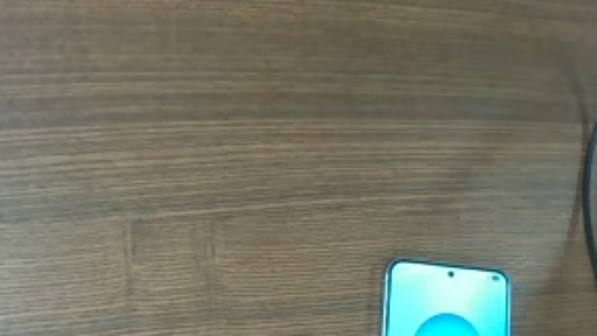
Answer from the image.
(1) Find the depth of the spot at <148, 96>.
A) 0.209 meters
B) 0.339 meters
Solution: B
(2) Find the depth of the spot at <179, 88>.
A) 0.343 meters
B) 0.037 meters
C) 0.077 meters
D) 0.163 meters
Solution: A
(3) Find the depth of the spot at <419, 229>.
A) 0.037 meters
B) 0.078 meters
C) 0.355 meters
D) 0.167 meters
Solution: C
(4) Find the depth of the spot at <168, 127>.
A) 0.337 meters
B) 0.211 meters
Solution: A
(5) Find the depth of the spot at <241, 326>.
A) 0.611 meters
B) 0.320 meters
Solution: B
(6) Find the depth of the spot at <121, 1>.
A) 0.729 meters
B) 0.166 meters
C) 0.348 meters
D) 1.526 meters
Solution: C
